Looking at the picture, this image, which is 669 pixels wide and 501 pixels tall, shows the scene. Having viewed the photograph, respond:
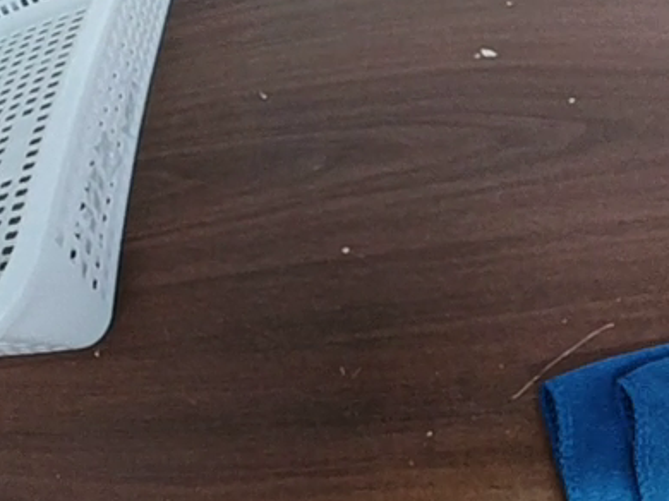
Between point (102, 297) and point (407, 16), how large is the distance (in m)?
0.23

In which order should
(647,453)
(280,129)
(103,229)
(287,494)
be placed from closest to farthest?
(647,453)
(287,494)
(103,229)
(280,129)

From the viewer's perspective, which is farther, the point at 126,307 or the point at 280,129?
the point at 280,129

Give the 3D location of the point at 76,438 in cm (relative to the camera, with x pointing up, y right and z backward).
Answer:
(-8.6, -12.4, -24.5)

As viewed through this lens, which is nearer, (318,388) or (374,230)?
(318,388)

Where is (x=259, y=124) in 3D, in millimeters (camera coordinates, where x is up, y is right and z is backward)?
(68, -41, -306)

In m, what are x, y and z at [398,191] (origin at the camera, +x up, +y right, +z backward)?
(0.028, 0.030, -0.272)

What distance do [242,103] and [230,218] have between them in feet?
0.24

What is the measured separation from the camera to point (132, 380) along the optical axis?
25.3 cm

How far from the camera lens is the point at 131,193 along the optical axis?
302 millimetres

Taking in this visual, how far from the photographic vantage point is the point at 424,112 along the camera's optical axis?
29.1 centimetres

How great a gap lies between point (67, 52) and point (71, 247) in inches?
9.02

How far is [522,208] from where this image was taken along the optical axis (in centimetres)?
25.8

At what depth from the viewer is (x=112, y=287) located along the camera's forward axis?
0.871 feet

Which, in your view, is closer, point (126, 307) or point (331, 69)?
point (126, 307)

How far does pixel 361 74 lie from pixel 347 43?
28 millimetres

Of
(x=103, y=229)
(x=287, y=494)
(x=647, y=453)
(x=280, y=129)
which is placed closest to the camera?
(x=647, y=453)

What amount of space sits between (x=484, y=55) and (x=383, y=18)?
0.224 ft

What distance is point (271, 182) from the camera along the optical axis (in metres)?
0.29

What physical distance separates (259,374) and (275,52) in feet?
0.63

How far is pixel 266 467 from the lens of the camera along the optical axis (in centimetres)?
22.6

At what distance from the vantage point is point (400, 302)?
0.25m

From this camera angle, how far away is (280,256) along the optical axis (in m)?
0.27
